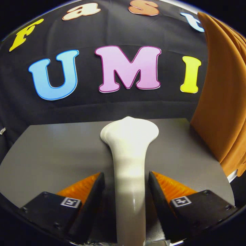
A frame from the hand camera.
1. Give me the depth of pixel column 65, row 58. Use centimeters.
~44.8 centimeters.
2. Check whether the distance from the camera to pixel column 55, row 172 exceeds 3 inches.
Yes.
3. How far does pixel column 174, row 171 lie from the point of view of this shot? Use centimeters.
~15.8 centimeters.
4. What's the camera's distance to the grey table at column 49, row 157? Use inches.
~7.4 inches.
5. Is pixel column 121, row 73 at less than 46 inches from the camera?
Yes.
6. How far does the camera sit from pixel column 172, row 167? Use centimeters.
~16.4 centimeters.
